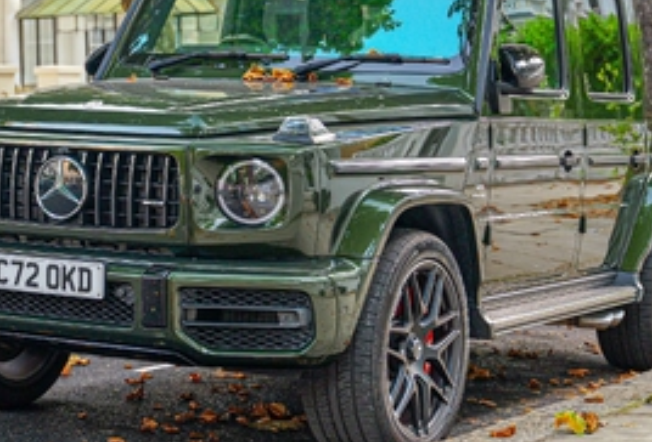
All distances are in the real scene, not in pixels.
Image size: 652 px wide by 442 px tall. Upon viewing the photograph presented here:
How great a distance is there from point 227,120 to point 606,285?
291 centimetres

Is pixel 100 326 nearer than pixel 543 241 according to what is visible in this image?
Yes

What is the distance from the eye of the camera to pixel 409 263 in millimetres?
7303

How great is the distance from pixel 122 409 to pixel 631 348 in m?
2.72

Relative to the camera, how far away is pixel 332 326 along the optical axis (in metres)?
6.85

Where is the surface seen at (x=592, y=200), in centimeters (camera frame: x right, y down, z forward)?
(123, -10, 921)

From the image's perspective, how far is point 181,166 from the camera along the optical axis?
6884mm

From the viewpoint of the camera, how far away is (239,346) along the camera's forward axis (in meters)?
6.88

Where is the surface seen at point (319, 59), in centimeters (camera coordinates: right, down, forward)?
(-2, -67, 812)

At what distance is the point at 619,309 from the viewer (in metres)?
9.50

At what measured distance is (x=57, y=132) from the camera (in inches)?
281

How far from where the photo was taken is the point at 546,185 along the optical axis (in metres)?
8.64

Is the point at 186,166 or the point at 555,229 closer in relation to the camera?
the point at 186,166

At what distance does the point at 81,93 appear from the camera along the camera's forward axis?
7.57m

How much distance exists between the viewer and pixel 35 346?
7371 millimetres

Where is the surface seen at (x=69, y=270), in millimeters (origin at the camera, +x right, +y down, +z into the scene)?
(-921, 181, 7038)

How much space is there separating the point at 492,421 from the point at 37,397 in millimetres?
1964

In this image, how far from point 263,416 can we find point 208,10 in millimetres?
1767

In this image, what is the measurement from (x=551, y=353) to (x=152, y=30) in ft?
11.2

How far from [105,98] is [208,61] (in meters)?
0.95
